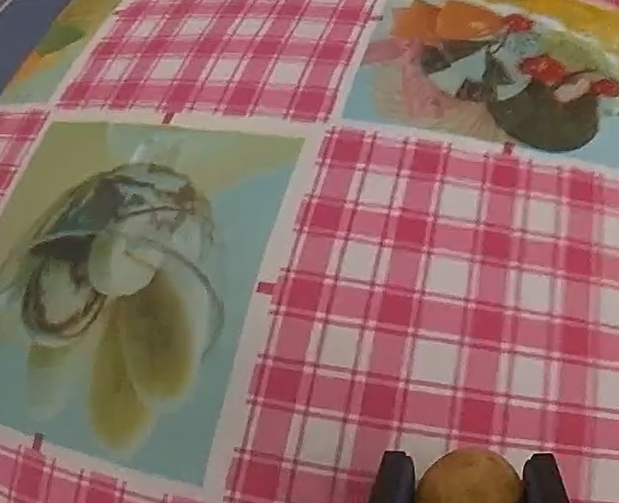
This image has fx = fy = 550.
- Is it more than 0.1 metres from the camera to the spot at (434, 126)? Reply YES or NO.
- YES
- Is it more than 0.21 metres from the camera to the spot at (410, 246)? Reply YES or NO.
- NO
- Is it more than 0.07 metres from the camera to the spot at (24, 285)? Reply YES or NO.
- YES
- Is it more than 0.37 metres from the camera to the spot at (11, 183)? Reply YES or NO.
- NO
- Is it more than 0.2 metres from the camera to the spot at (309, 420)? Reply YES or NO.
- NO
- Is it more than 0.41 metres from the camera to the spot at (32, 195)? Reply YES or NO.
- NO
